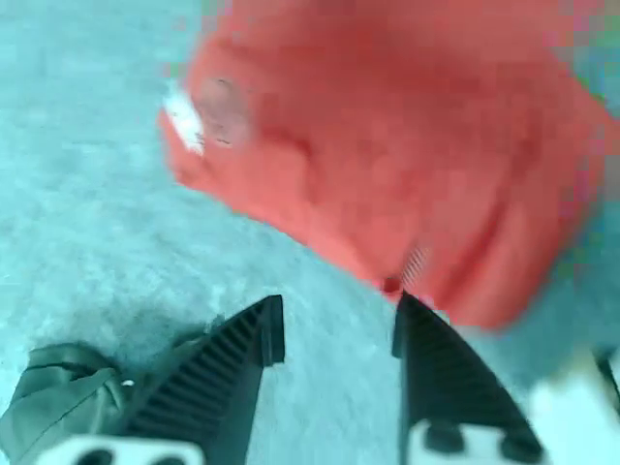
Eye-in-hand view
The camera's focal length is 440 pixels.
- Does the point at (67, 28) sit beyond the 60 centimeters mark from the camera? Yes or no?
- No
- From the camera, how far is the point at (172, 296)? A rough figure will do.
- Approximately 27 centimeters.
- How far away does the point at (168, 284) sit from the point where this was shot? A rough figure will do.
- The depth is 27 centimeters.
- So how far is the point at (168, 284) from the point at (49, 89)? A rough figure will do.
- Best guess: 14 centimeters.
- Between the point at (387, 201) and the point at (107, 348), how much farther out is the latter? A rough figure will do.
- Close to 8 centimeters.
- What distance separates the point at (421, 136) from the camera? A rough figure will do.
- Close to 21 centimeters.
